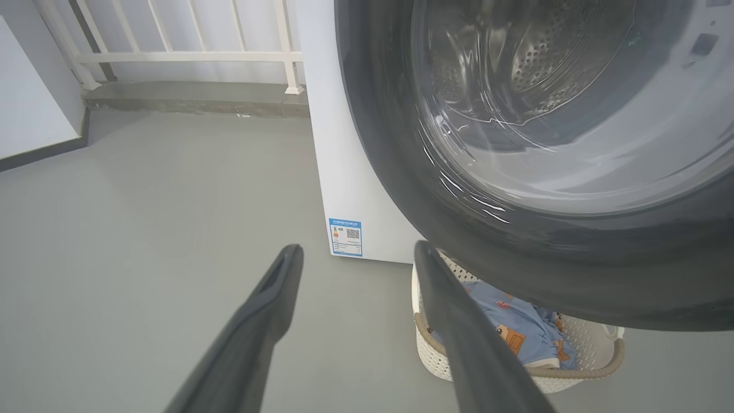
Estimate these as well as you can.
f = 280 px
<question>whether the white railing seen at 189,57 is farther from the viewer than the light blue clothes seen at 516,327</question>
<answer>Yep</answer>
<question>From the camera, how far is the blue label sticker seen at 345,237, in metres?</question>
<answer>0.591</answer>
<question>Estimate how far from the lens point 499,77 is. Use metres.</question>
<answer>0.398</answer>
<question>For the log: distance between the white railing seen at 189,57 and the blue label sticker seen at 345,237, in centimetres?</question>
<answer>116.7</answer>
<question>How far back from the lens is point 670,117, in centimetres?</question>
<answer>34.9</answer>
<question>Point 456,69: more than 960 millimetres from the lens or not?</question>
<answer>Nope</answer>
